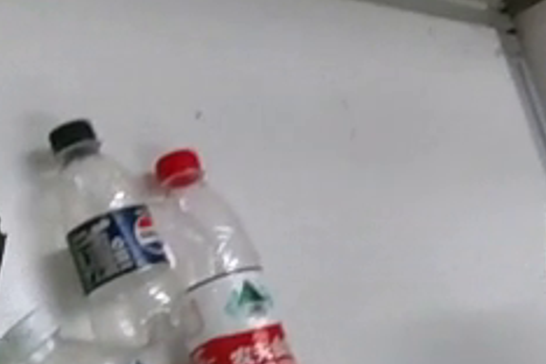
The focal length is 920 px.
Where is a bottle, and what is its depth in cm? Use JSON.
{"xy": [232, 327], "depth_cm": 57.8}
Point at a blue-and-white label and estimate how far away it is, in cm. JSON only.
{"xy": [110, 246], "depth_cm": 55.6}
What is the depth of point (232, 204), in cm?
69.3
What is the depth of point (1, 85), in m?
0.621
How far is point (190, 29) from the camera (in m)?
0.750
